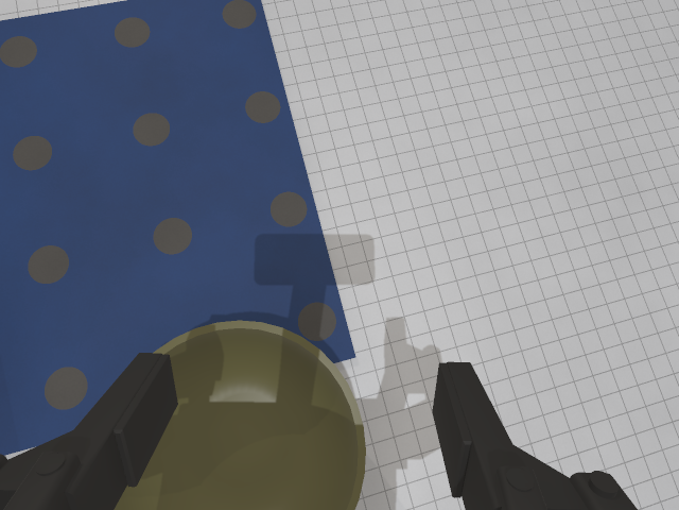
### How much approach distance remains between the fingertips and the bowl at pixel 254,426? In inches, please. Roughly is fine.
2

### Would the spot at pixel 48,406 remain out ahead of the end effector after it moves 1.3 inches forward?
Yes.

### in gripper-cam coordinates, is the spot at pixel 397,449 an up move or a down move?
down

### How far sideways, vertically and forward or back is the spot at pixel 187,204 from the tool tip? In inches, please. Roughly is fine. Use signs: + is right and down and forward.
-3, -1, +4

### Tell me how to nudge the arm so it's aiming right at the spot at pixel 48,406. In inches, please. Roughly is fine. Positive means right and down.
-5, +2

### How far should I advance the hand so its fingertips are level with the spot at pixel 397,449? In inches, please. Roughly is fine.
2

### Relative to my gripper, is the bowl on the left or the right?
left

